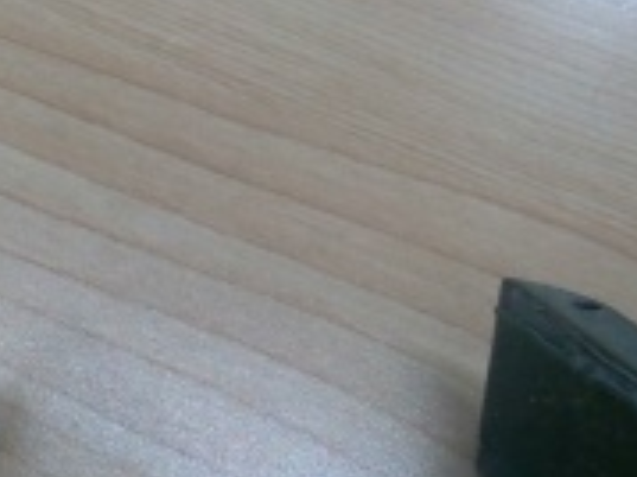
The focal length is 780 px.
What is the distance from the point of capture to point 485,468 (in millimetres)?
107

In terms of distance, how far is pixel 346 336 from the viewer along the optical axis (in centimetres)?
11.7

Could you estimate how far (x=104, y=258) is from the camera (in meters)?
0.12

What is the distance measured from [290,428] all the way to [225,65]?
0.226ft

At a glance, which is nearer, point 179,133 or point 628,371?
point 628,371

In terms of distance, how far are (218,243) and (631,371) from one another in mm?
64

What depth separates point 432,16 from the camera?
157mm

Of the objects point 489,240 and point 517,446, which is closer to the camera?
point 517,446

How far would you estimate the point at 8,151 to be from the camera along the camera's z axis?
0.411ft

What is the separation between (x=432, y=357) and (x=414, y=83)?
0.05 meters

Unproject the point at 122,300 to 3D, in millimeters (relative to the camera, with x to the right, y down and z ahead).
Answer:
(-30, 9, 114)

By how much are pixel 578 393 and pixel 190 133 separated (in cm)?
7.8

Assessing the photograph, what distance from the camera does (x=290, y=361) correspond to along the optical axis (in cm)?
11.3

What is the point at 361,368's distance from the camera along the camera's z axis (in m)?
0.11

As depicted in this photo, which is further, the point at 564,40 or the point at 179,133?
the point at 564,40

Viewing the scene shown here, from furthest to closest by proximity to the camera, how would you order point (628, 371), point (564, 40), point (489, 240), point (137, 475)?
point (564, 40) > point (489, 240) > point (137, 475) > point (628, 371)

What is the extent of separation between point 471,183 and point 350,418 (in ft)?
0.15

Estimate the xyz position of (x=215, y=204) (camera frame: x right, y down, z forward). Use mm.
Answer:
(-17, -5, 126)

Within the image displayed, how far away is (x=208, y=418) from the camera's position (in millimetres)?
106

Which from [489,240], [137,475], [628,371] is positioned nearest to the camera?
[628,371]

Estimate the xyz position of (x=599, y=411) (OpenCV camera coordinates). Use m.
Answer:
(0.025, 0.016, 0.076)

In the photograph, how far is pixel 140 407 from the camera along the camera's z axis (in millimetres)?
105
